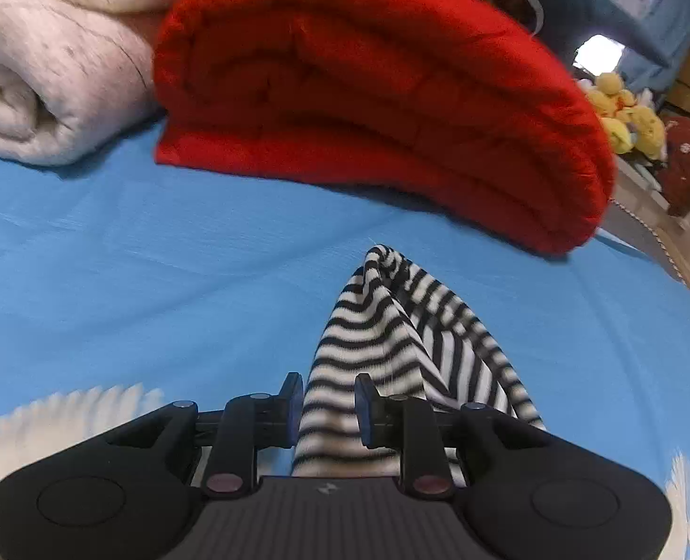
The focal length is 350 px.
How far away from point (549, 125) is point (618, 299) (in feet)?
1.164

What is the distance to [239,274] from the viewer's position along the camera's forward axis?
10.57 inches

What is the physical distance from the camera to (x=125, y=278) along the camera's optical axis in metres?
0.233

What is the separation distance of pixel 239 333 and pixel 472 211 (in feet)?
0.962

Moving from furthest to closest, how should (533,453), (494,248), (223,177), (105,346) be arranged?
(494,248)
(223,177)
(105,346)
(533,453)

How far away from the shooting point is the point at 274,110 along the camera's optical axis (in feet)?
0.976

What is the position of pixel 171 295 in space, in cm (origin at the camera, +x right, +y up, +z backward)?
(-12.7, -1.1, -23.7)

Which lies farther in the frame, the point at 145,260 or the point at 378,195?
the point at 378,195

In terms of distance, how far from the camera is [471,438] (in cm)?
7.7

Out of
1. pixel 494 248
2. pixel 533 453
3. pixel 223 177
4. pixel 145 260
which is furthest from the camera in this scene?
pixel 494 248

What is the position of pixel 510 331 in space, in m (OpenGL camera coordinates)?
(0.164, -0.050, -0.321)

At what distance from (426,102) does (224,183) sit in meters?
0.215

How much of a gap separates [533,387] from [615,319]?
0.260 metres

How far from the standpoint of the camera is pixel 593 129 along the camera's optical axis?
274 mm

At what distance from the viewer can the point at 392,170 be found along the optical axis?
350 millimetres

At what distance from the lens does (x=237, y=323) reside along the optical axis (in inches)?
9.39

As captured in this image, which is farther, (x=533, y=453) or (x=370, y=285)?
(x=370, y=285)

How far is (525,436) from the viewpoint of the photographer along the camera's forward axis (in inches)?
2.86

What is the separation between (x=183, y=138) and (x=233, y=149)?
60 mm

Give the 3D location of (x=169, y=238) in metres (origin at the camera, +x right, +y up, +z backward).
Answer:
(-0.148, 0.036, -0.272)

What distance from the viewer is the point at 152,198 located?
300mm

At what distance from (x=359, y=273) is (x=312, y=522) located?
257 mm
